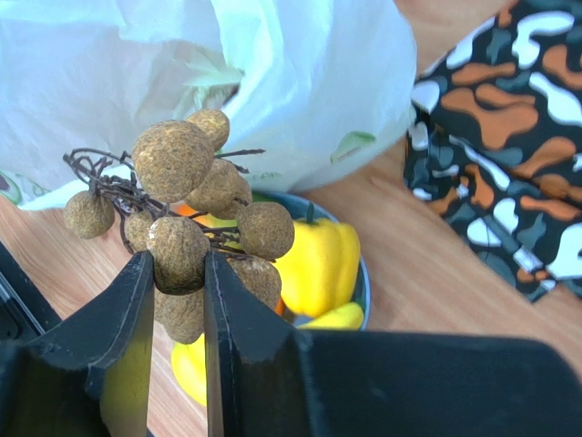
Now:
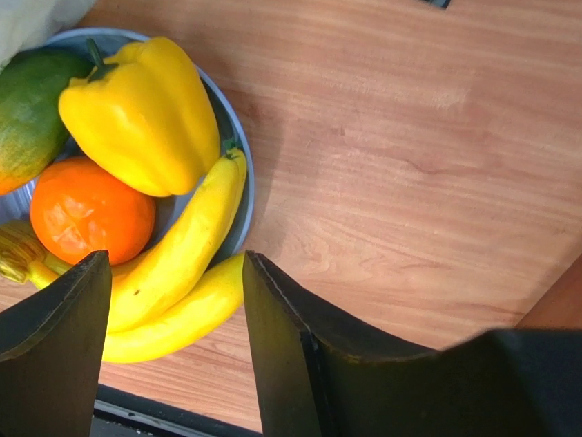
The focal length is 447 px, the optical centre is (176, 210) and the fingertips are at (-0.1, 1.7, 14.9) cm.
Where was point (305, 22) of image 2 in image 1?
[435, 265]
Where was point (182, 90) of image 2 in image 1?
[350, 257]
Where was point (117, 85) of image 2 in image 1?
[319, 233]
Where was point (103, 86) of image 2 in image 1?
[311, 229]
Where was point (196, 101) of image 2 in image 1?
[352, 267]
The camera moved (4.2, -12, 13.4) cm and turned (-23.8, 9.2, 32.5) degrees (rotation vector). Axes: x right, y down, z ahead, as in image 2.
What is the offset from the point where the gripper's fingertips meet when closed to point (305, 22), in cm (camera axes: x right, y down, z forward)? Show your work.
Same point in image 1: (435, 265)
Lens distortion: small
Corrected for the turn = (435, 265) rotated by (23.8, -9.2, -32.5) degrees = (306, -47)
Parallax in y = -47 - 22 = -69 px
Pixels from centre = -47 - 210 = -257 px
Depth = (focal length * move down - pixels from centre * move ahead) / parallax = (447 * (-12) - (-257) * 13.4) / (-69) = (-5364 - (-3443.8)) / (-69) = -1920.2 / (-69) = 27.8 cm
Right of the camera = (x - centre x) * depth / focal length = (305 - 176) * 27.8 / 447 = 8.0 cm
Down from the camera = (y - centre y) * depth / focal length = (22 - 210) * 27.8 / 447 = -11.7 cm
From the fingertips = (right, down, depth) - fingertips = (8.0, -11.7, 27.8) - (-0.1, 1.7, 14.9) = (8.1, -13.4, 12.9) cm
Is that point where the fingertips would close? no
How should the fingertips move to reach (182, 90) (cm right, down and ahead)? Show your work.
Same point in image 1: (350, 257)
Lens distortion: small
Corrected for the turn = (350, 257) rotated by (23.8, -9.2, -32.5) degrees = (230, -9)
Parallax in y = -9 - 90 = -99 px
Pixels from centre = -9 - 210 = -219 px
Depth = (focal length * move down - pixels from centre * move ahead) / parallax = (447 * (-12) - (-219) * 13.4) / (-99) = (-5364 - (-2934.6)) / (-99) = -2429.4 / (-99) = 24.5 cm
Right of the camera = (x - centre x) * depth / focal length = (182 - 176) * 24.5 / 447 = 0.3 cm
Down from the camera = (y - centre y) * depth / focal length = (90 - 210) * 24.5 / 447 = -6.6 cm
From the fingertips = (right, down, depth) - fingertips = (0.3, -6.6, 24.5) - (-0.1, 1.7, 14.9) = (0.4, -8.3, 9.6) cm
Is that point where the fingertips would close? no
